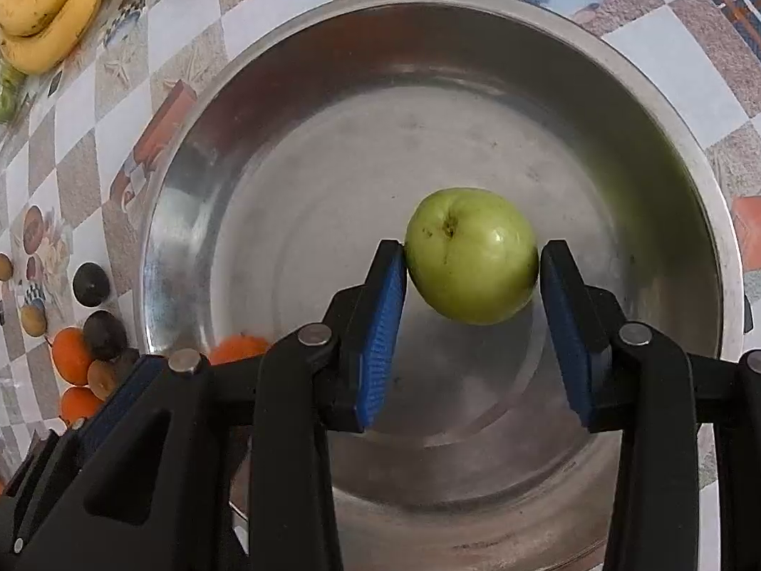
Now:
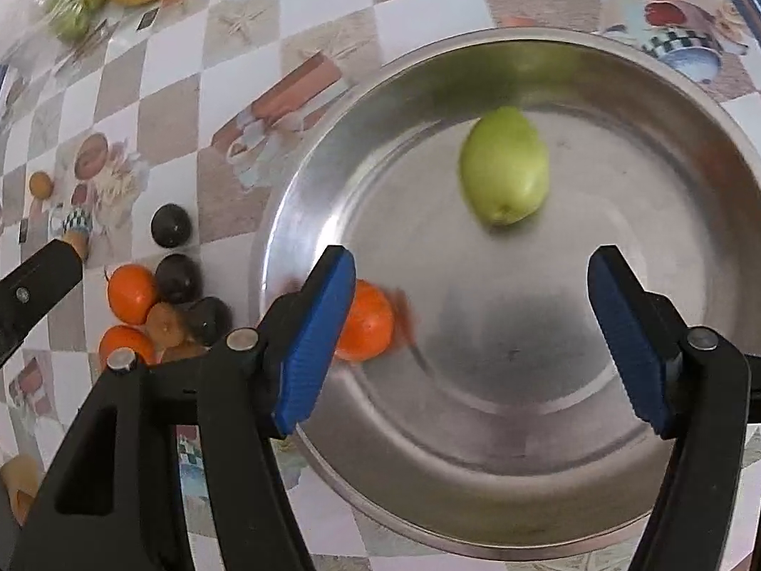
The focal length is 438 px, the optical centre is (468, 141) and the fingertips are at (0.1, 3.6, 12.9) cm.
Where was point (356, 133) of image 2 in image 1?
[205, 158]
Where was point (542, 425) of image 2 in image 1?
[460, 455]
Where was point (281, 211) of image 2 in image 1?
[146, 255]
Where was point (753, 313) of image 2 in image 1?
[687, 300]
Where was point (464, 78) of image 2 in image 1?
[298, 71]
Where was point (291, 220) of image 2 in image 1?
[161, 263]
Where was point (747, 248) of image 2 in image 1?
[665, 217]
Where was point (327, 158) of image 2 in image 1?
[182, 191]
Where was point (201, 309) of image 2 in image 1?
[123, 362]
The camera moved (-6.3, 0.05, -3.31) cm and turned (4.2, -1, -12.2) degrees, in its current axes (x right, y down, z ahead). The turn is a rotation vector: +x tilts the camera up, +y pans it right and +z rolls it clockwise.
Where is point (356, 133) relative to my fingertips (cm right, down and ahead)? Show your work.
Same point in image 1: (205, 158)
Lens distortion: too large to triangulate
Estimated depth ≈ 20.0 cm
Right of the camera = (x - centre x) * depth / focal length = (356 - 468) * 20.0 / 438 = -5.1 cm
Down from the camera = (y - centre y) * depth / focal length = (133 - 141) * 20.0 / 438 = -0.4 cm
From the fingertips = (right, down, depth) - fingertips = (-5.1, -0.4, 20.0) - (0.1, 3.6, 12.9) = (-5.2, -4.0, 7.1) cm
Between the fingers? no
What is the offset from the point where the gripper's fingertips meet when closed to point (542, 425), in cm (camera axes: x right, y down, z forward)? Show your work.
Same point in image 1: (460, 455)
Lens distortion: too large to triangulate
Estimated depth ≈ 15.9 cm
Right of the camera ≈ 3.2 cm
Down from the camera ≈ 12.4 cm
From the fingertips = (right, down, depth) - fingertips = (3.2, 12.4, 15.9) - (0.1, 3.6, 12.9) = (3.1, 8.8, 3.0) cm
Between the fingers? no
